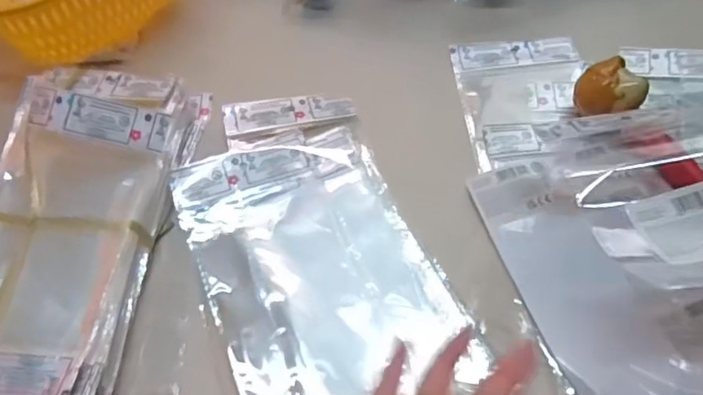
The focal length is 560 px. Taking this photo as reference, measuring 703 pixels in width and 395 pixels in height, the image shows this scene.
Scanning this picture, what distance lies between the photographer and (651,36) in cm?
50.3

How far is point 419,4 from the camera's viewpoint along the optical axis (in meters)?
0.499

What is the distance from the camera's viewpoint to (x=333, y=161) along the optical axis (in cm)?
39.9

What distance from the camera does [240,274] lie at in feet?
1.187

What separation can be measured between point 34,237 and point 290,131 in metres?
0.180

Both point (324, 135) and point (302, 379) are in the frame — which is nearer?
point (302, 379)

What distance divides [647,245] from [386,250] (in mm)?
155

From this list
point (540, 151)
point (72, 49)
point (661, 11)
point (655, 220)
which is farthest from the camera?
point (661, 11)

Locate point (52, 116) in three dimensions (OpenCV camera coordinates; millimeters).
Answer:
(-201, -55, 373)

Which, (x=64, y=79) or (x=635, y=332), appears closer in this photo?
(x=635, y=332)

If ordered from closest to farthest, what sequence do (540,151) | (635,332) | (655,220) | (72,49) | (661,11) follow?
(655,220)
(635,332)
(540,151)
(72,49)
(661,11)

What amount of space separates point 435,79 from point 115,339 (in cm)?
34.8

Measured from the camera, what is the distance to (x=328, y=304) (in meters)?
0.351

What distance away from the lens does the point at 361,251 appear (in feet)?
1.205

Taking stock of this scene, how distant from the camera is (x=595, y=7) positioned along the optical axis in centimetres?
49.5

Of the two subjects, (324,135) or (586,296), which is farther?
(324,135)

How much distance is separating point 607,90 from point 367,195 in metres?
0.176

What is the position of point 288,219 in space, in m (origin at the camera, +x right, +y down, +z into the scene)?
(-0.043, 0.015, 0.380)

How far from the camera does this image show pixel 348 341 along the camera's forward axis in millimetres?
339

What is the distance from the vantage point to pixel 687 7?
1.629 ft

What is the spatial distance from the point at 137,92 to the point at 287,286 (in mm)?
180

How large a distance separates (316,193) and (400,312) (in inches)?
3.96

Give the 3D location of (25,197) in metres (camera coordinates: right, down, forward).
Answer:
(-0.213, 0.000, 0.364)
